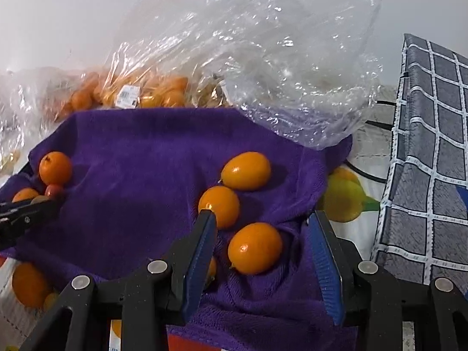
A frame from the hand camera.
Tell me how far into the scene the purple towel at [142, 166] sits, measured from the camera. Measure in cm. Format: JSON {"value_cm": 26.1}
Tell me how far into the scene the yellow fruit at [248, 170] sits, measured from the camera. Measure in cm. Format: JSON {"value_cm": 21.2}
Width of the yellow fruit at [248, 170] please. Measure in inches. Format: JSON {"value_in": 1.6}
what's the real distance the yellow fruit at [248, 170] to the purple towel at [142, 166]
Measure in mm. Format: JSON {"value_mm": 127}
